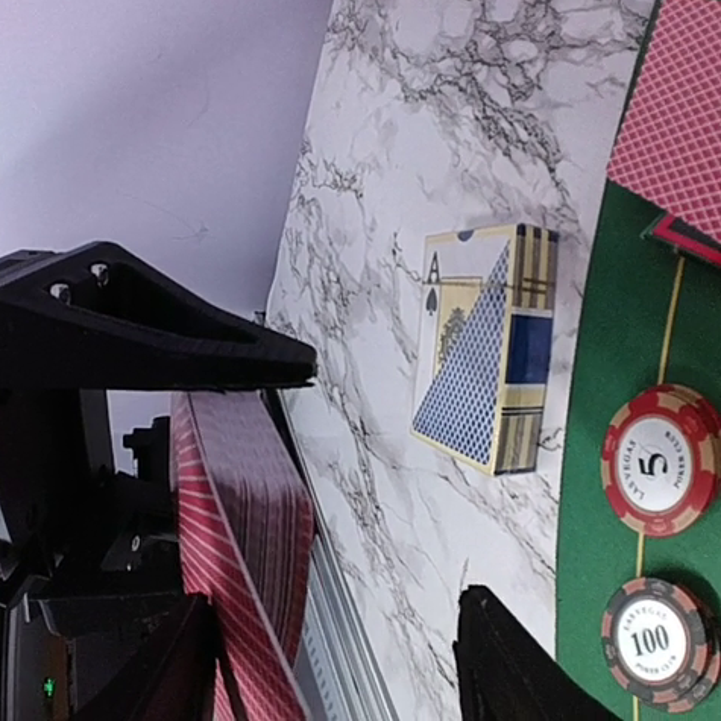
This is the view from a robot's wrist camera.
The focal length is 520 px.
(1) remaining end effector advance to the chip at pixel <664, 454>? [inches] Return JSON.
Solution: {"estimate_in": 1.3}
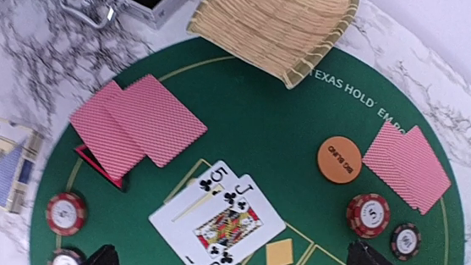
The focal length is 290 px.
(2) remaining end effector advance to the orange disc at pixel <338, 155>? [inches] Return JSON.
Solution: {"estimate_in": 6.8}
